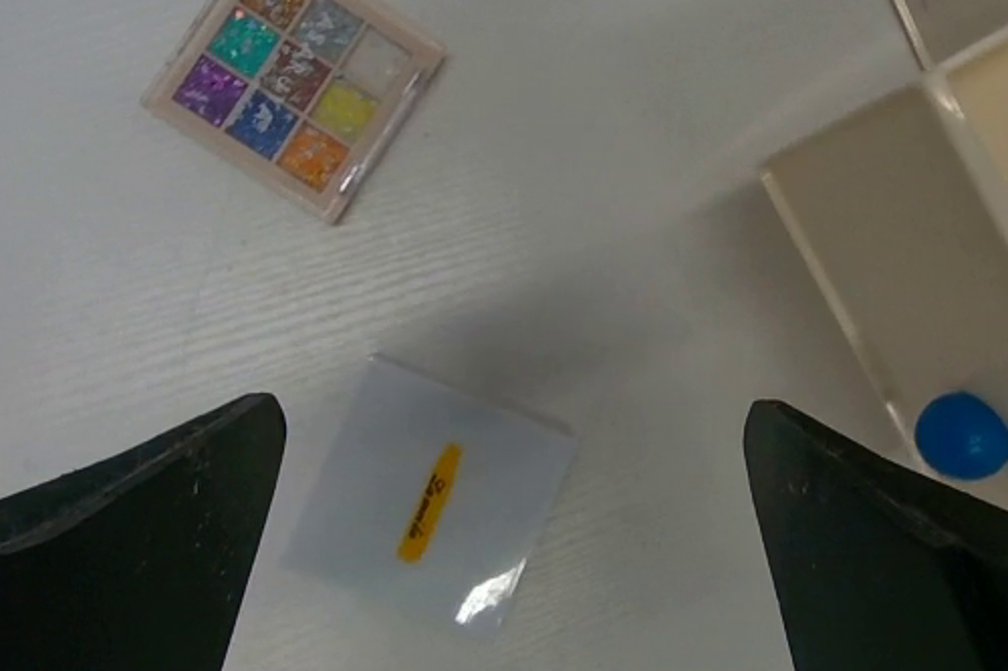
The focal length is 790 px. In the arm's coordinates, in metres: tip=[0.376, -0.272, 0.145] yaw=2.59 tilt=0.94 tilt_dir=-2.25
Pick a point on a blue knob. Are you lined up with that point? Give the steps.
Blue knob: pixel (964, 442)
Where the gripper would land, going straight down: (465, 389)
Gap right in the image ≈ 0.095 m
Gap up in the image ≈ -0.007 m
Image right, in the arm's axes = (cos(yaw), sin(yaw)) = (cos(2.59), sin(2.59)) = (-0.852, 0.524)
Image up, in the arm's axes = (-sin(yaw), cos(yaw)) = (-0.524, -0.852)
Move = gap right · image right + gap up · image up = 0.095 · (-0.852, 0.524) + (-0.007) · (-0.524, -0.852) = (-0.077, 0.056) m
New position = tip + move = (0.376, -0.272) + (-0.077, 0.056) = (0.299, -0.216) m
Length of the move = √((-0.077)² + 0.056²) = 0.095 m
Lined up (within 0.02 m)? 0.095 ≥ 0.02, so no
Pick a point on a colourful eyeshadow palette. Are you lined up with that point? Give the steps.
Colourful eyeshadow palette: pixel (297, 75)
Where the gripper would land, going straight down: (465, 389)
Gap right in the image ≈ -0.057 m
Gap up in the image ≈ 0.104 m
Image right, in the arm's axes = (cos(yaw), sin(yaw)) = (cos(2.59), sin(2.59)) = (-0.852, 0.524)
Image up, in the arm's axes = (-sin(yaw), cos(yaw)) = (-0.524, -0.852)
Move = gap right · image right + gap up · image up = -0.057 · (-0.852, 0.524) + 0.104 · (-0.524, -0.852) = (-0.006, -0.118) m
New position = tip + move = (0.376, -0.272) + (-0.006, -0.118) = (0.370, -0.390) m
Length of the move = √((-0.006)² + (-0.118)²) = 0.118 m
Lined up (within 0.02 m)? 0.118 ≥ 0.02, so no
